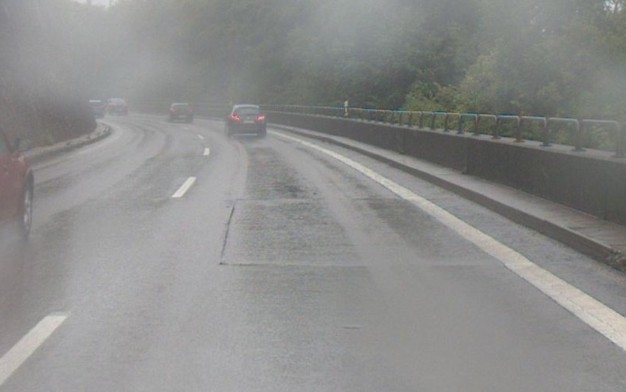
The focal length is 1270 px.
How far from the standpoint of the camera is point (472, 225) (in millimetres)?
16045

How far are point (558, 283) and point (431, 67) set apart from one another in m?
59.2

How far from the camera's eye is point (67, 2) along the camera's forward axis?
2573 inches

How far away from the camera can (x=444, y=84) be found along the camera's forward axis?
71525mm

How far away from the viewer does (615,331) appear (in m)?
8.89

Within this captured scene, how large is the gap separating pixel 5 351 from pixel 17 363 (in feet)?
1.39

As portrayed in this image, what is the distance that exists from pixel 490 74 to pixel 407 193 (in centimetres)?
3268

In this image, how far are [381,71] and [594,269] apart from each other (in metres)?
58.5

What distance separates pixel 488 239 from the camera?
1450cm

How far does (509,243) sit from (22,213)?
5.22 meters

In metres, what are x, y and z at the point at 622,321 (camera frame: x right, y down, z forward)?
(2.21, 0.84, 9.25)

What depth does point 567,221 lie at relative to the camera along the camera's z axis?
48.6 ft

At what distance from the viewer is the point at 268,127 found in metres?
57.8

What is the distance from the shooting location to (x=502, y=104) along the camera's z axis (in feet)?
155

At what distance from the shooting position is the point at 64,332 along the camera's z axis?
8.59 meters

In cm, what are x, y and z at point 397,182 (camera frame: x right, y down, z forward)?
(164, -26, 2501)

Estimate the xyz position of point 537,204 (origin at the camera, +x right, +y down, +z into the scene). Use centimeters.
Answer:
(303, 10, 1732)

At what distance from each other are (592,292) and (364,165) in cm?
2097

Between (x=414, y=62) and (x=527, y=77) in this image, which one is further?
(x=414, y=62)
